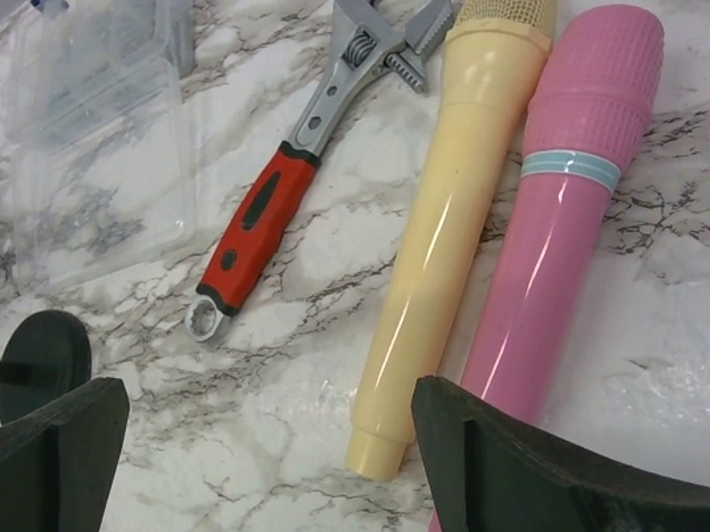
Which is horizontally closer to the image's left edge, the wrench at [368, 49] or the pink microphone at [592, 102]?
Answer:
the wrench
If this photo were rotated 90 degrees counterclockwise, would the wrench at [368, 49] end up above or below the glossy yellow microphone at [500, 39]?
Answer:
below
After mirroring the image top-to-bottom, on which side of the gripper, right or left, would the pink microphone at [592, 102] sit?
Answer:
right
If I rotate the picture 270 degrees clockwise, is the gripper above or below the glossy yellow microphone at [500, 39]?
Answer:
below
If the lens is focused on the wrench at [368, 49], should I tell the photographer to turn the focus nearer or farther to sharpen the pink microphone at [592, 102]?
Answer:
nearer
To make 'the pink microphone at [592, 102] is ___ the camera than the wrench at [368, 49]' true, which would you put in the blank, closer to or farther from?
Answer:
closer to
